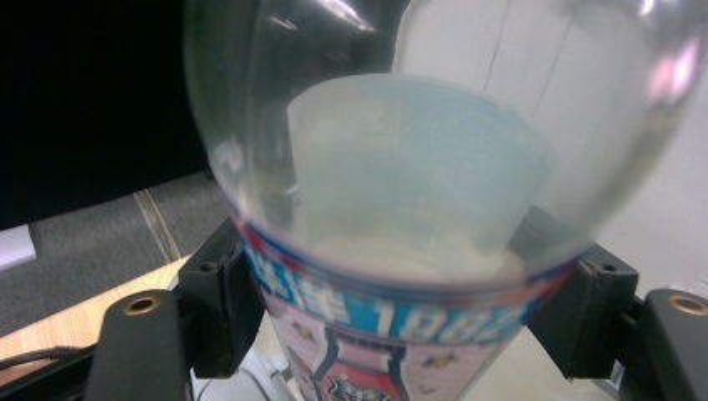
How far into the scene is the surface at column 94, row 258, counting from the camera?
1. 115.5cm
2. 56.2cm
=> 1.
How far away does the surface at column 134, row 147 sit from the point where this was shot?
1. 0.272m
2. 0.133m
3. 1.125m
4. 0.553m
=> 3.
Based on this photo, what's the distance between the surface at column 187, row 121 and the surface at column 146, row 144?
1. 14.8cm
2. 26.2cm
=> 1.
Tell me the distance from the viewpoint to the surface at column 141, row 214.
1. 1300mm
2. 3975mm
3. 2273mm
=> 1.
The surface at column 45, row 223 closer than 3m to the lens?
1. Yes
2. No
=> 1.
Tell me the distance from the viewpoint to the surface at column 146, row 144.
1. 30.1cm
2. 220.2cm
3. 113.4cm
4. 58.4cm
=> 3.
